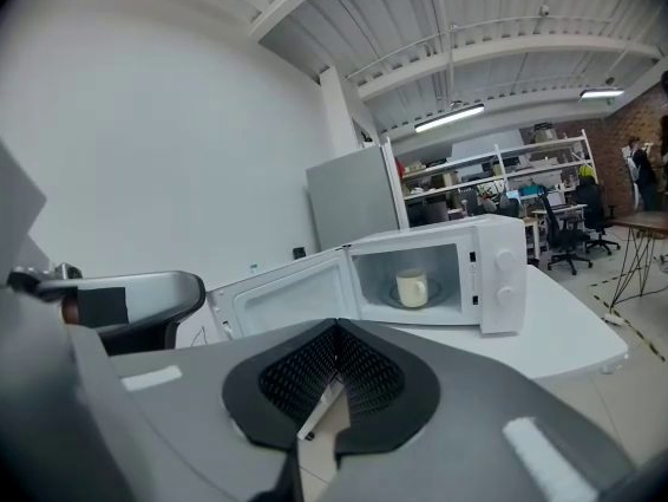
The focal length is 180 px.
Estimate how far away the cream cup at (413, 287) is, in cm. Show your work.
Real size ≈ 8.0 cm
Edges: (396, 290), (427, 286)
Size in pixels = sqrt((427 - 396)^2 + (290 - 286)^2) = 31 px
Depth = focal length * real size / size in pixels = 180 * 8.0 / 31 = 46.5 cm
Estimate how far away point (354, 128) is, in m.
1.54
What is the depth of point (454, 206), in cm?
264.3
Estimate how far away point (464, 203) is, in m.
2.19
